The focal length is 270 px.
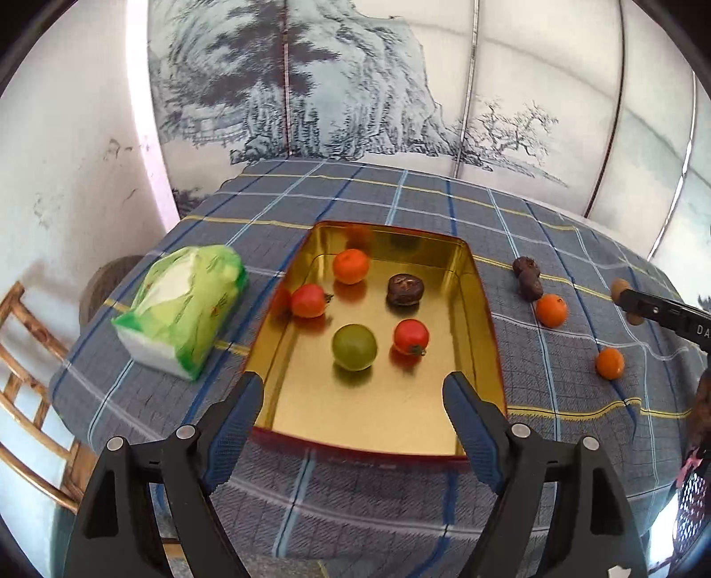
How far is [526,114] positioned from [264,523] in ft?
3.09

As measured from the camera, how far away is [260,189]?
0.50 m

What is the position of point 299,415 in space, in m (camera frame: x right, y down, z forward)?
(-0.041, 0.086, 0.193)

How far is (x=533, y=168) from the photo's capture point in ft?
2.03

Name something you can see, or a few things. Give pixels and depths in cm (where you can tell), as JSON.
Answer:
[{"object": "smaller orange", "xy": [609, 363]}, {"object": "checked tablecloth", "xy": [378, 501], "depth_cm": 14.7}]

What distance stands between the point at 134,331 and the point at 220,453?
0.18 m

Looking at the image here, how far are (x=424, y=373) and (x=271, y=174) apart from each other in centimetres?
55.6

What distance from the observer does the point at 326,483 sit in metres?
0.16

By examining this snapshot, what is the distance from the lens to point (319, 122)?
637 millimetres

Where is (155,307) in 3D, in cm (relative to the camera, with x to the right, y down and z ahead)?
(-16.6, 0.5, 18.6)

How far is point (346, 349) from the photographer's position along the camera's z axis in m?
0.21

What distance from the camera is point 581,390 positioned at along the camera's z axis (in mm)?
202

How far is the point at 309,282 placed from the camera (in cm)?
29.3

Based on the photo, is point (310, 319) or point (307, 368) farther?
point (310, 319)

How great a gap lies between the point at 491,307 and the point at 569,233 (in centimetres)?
38.5

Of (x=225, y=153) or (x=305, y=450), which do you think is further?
(x=225, y=153)

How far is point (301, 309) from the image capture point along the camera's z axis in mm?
246
